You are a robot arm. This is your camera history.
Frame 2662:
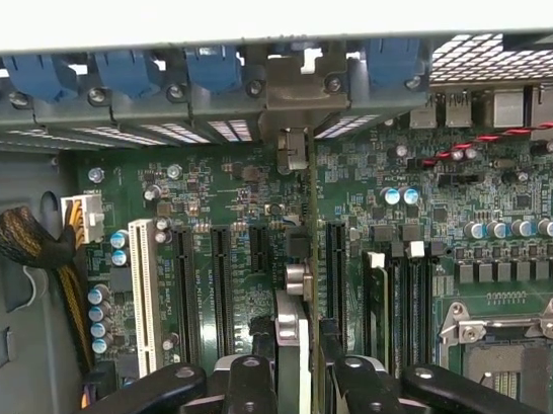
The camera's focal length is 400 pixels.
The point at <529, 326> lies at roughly 0.221m from the camera.
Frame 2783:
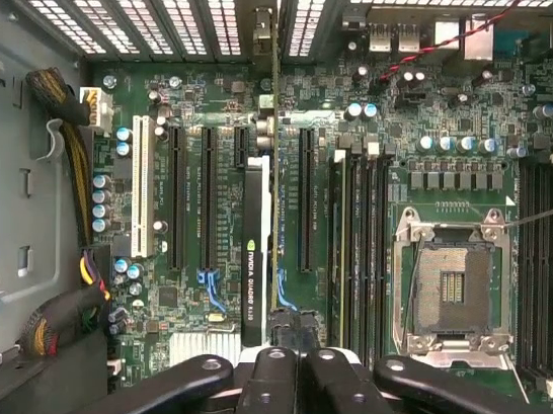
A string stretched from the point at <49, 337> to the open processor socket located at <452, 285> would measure 0.230m.
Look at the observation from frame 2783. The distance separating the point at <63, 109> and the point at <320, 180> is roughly 0.149m.
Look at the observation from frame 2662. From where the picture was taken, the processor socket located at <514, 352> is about 0.223m away.
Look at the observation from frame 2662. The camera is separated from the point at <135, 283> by 0.202m.
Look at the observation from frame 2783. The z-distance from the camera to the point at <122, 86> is 0.250m.
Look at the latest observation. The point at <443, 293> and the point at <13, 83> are 0.265m apart.
